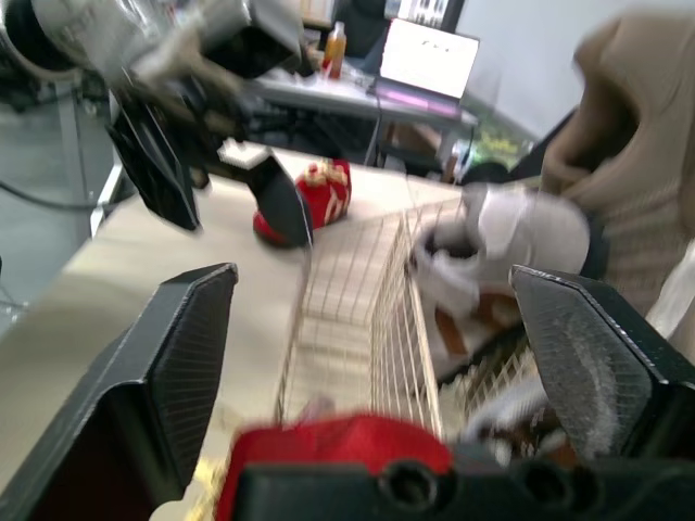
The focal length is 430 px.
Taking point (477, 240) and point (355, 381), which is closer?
point (477, 240)

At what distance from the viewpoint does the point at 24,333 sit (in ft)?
1.021

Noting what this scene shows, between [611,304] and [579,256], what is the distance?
13.4 centimetres

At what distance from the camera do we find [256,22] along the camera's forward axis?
0.662 feet

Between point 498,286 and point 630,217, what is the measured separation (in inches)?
2.70

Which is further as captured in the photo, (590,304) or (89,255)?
(89,255)

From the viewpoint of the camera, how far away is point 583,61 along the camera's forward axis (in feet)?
0.681

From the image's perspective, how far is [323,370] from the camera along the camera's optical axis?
1.100 feet

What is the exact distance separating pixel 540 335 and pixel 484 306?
0.138 m

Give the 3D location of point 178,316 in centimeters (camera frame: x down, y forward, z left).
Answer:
(1.0, 7.0, 2.8)

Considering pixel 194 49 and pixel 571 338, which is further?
pixel 194 49

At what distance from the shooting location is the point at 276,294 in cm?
40.1

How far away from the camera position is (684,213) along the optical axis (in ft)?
0.631

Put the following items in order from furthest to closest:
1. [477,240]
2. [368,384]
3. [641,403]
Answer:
[368,384] > [477,240] > [641,403]

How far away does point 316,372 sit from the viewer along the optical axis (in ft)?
1.093

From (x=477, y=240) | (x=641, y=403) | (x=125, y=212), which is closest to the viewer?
(x=641, y=403)

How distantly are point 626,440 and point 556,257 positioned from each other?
0.457 feet

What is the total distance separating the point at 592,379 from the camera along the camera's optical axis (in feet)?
0.236

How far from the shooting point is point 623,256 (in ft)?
0.677

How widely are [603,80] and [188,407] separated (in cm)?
22.8

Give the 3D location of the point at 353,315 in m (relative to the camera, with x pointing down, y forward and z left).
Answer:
(0.054, 0.397, -0.007)

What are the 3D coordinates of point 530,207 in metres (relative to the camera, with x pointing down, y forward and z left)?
(-0.022, 0.185, -0.082)

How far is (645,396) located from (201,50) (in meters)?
0.235
